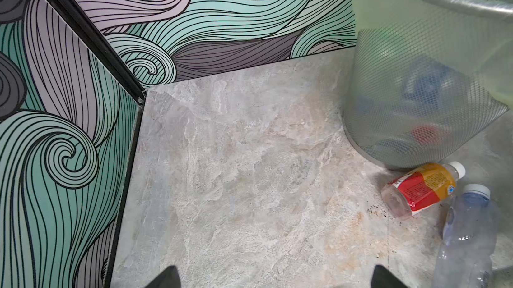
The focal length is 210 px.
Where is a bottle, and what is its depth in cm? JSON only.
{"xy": [427, 184], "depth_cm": 32.6}
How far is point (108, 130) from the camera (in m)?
0.47
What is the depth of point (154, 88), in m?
0.56
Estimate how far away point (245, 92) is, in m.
0.52
